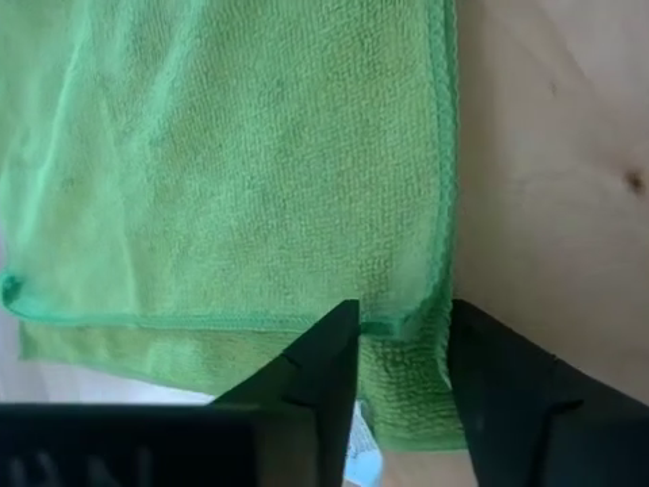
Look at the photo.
Please determine how far apart the hem near (404, 325) and point (125, 158) are. In centimeters, please. Just the number.
Answer: 14.0
Which would the camera see as farther away: point (372, 200) or point (125, 158)?
Answer: point (125, 158)
what's the real distance point (486, 222) to point (46, 62)
In centimeters, please. Just the number.
Answer: 22.9
Is it the case that the hem near (404, 325) is closer to the camera than point (46, 62)? Reply YES or NO.
Answer: YES
Between point (64, 196) and point (486, 222), which is further from where the shot was taken?
Answer: point (64, 196)
depth of point (273, 192)
In centimeters, please. Just the number.
Answer: 13.5
How far would I have to move to get from point (64, 196) to point (372, 186) in a straight line, in centimeters? Just the number.
Answer: 18.2
